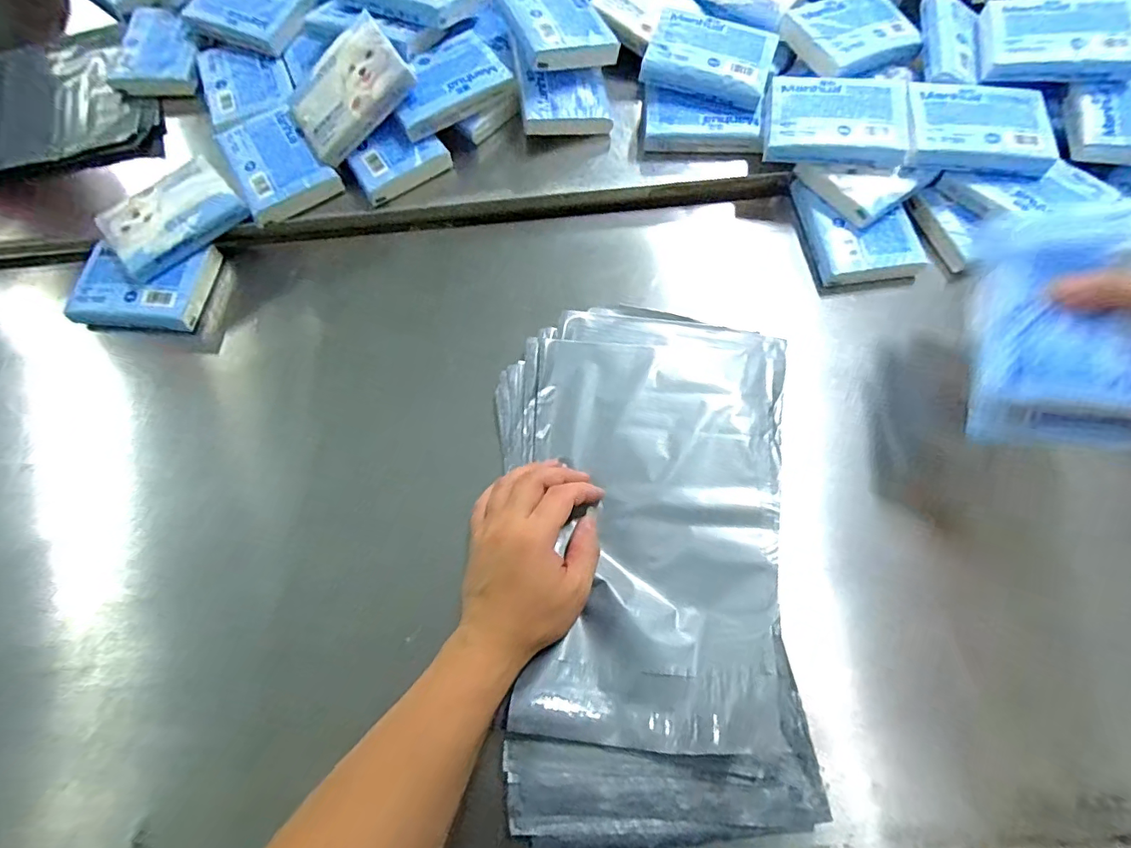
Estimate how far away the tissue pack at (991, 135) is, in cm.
44.5
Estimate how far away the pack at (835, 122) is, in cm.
45.9
